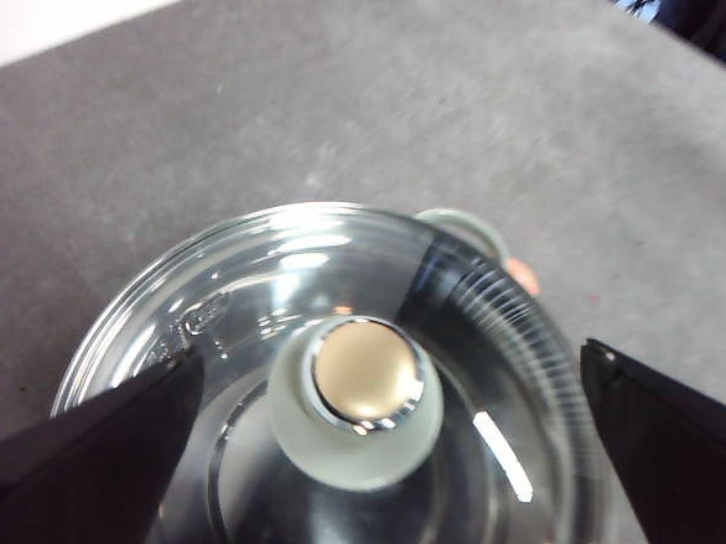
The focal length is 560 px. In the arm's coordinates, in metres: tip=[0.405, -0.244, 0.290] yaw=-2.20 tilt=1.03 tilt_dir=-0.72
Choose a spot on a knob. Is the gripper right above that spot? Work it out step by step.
Knob: pixel (366, 377)
Going straight down, the gripper lands at: (354, 483)
Error right in the image ≈ 0.000 m
Error up in the image ≈ 0.030 m
Image right, in the arm's axes = (cos(yaw), sin(yaw)) = (cos(-2.20), sin(-2.20)) = (-0.589, -0.808)
Image up, in the arm's axes = (-sin(yaw), cos(yaw)) = (0.808, -0.589)
Move = error right * image right + error up * image up = 0.000 * (-0.589, -0.808) + 0.030 * (0.808, -0.589) = (0.024, -0.018) m
Target = tip + move = (0.405, -0.244) + (0.024, -0.018) = (0.429, -0.262) m
Length of the move = sqrt(0.024^2 + (-0.018)^2) = 0.030 m
Lined up (within 0.02 m)? 0.030 >= 0.02, so no
